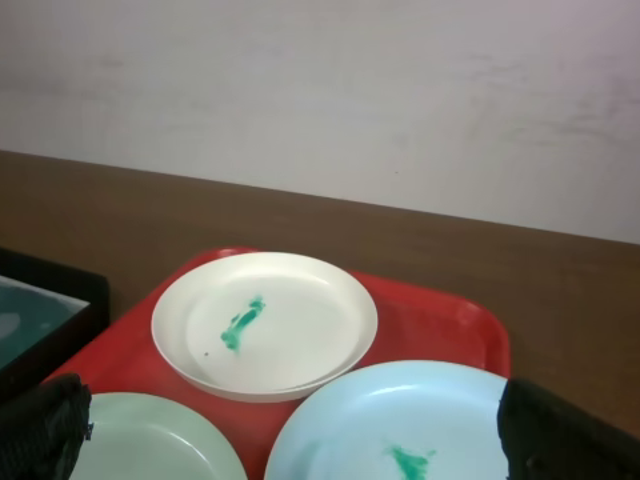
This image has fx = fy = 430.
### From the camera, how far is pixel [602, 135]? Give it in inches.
It's roughly 20.6 in from the lens.

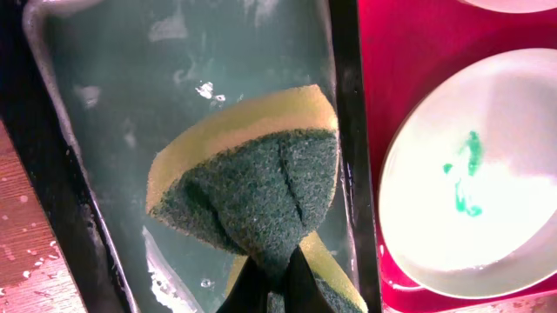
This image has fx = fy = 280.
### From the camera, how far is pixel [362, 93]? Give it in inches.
It's roughly 6.7 in from the lens.

